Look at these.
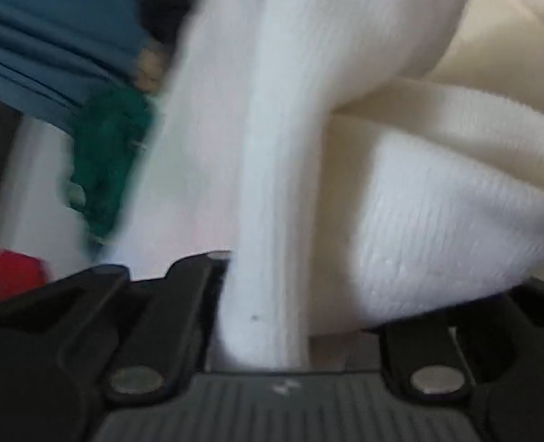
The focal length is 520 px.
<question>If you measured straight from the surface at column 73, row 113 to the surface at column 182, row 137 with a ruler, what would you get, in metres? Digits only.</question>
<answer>1.194</answer>
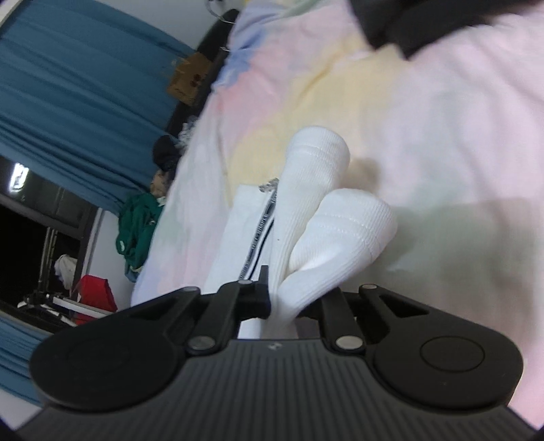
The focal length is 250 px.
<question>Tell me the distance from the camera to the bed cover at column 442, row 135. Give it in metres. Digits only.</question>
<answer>0.175</answer>
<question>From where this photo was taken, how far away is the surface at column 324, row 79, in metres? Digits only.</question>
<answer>0.324</answer>
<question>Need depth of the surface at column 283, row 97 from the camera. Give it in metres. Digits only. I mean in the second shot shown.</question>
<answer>0.386</answer>
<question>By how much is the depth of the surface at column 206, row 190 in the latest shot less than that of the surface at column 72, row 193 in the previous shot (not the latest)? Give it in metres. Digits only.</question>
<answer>1.001</answer>
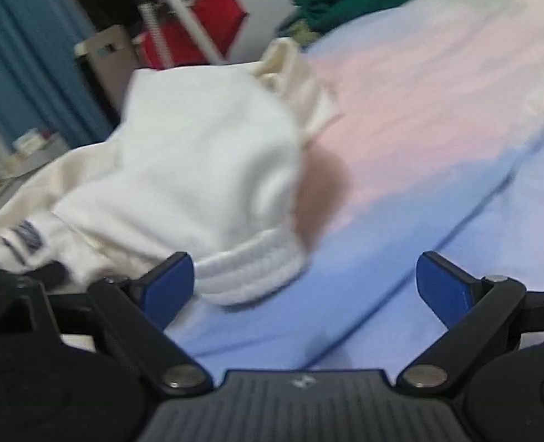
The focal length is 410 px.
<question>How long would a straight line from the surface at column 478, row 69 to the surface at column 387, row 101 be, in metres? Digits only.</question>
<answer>0.107</answer>
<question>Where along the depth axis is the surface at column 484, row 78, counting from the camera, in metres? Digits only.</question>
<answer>0.353</answer>
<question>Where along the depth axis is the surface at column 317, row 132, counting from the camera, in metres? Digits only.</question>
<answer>0.453</answer>
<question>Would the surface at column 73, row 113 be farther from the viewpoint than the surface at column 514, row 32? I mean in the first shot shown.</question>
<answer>Yes</answer>
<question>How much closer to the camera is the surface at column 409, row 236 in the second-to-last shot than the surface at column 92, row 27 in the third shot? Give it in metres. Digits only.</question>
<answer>1.559</answer>
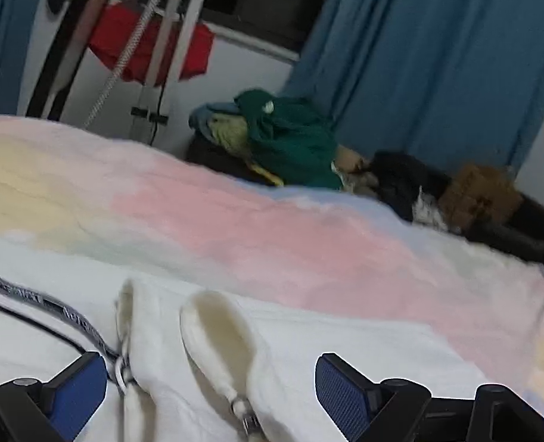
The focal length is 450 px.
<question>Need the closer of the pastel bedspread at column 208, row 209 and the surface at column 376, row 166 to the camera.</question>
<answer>pastel bedspread at column 208, row 209</answer>
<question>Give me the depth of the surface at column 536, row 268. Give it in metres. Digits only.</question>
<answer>0.960</answer>
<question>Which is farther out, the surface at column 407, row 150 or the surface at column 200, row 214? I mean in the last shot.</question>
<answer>surface at column 407, row 150</answer>
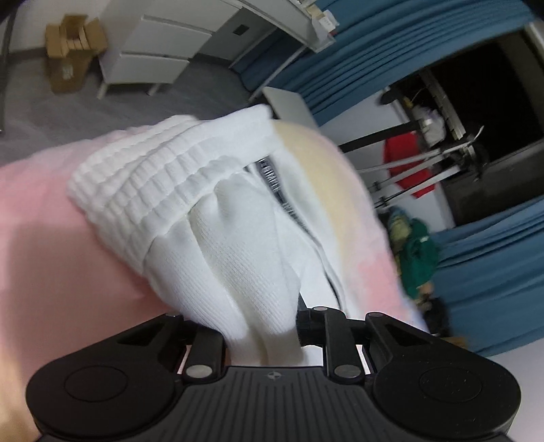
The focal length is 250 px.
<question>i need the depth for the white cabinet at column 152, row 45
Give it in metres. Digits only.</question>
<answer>0.687</answer>
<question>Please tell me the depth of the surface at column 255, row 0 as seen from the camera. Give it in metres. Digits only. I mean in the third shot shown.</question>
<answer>1.623</answer>
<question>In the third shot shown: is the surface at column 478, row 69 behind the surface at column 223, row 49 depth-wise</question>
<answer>No</answer>
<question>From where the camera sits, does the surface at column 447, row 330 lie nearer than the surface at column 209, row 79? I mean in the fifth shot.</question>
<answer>No</answer>
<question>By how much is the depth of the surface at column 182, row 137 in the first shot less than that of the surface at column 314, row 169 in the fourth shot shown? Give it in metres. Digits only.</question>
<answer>0.889</answer>
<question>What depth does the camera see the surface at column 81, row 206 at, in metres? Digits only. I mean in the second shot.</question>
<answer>1.454</answer>
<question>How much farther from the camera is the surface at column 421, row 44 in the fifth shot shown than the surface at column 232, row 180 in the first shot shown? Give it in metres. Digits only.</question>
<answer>0.669</answer>
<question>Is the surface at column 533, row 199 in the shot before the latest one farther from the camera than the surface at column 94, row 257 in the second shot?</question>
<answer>Yes</answer>
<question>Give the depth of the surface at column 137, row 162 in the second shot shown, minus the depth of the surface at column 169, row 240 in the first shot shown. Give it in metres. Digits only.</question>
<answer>0.986</answer>
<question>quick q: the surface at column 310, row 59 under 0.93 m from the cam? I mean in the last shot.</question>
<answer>No</answer>
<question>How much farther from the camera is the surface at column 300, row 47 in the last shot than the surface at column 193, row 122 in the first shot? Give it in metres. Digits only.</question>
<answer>0.814</answer>
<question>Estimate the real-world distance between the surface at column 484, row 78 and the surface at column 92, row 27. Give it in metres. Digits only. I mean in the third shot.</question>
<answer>1.955</answer>
